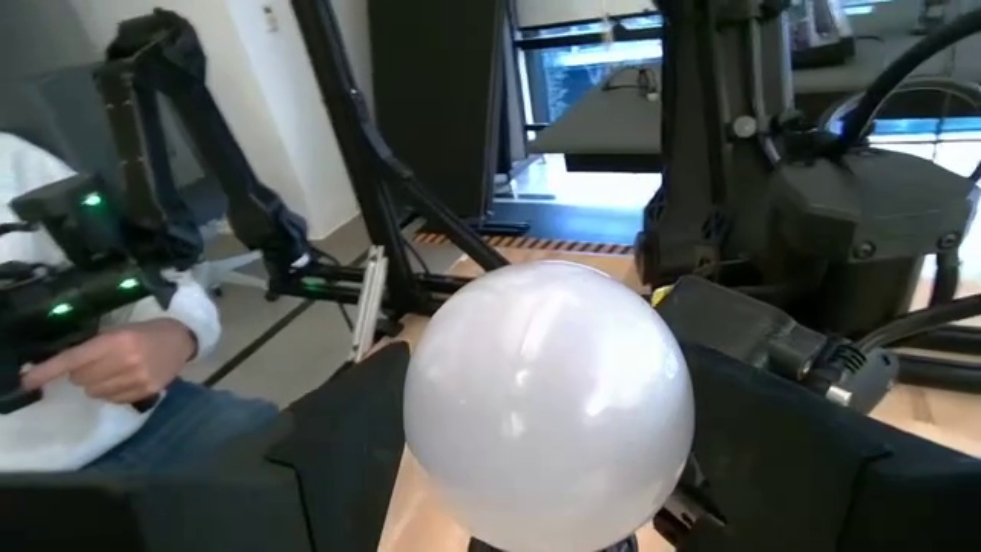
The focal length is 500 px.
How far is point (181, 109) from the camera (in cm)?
67.3
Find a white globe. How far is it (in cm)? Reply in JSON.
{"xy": [549, 404], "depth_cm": 8.2}
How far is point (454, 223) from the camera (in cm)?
58.5
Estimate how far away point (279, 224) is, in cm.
77.3
